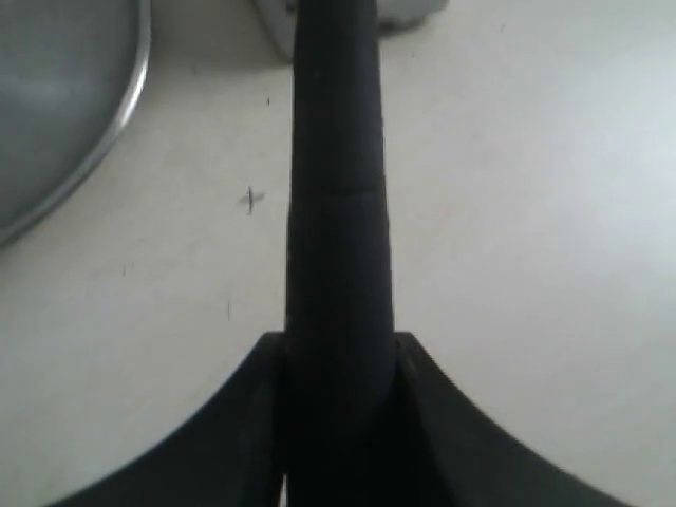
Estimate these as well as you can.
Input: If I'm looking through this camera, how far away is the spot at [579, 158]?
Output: About 23.9 centimeters.
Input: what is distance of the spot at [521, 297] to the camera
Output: About 21.3 centimeters.
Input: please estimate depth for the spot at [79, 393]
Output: About 17.2 centimeters.
